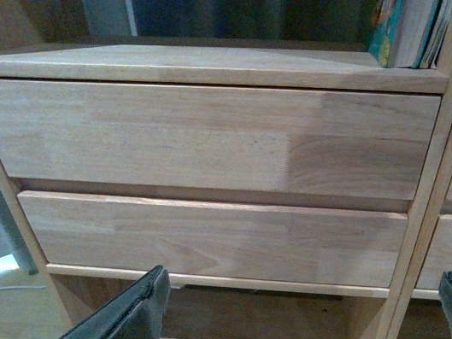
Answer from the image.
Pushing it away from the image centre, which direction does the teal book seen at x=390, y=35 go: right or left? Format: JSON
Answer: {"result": "right"}
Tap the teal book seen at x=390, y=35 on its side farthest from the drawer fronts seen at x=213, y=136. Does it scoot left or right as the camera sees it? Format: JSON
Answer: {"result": "left"}
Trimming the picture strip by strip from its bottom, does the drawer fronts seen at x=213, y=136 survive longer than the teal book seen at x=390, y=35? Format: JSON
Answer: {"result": "no"}
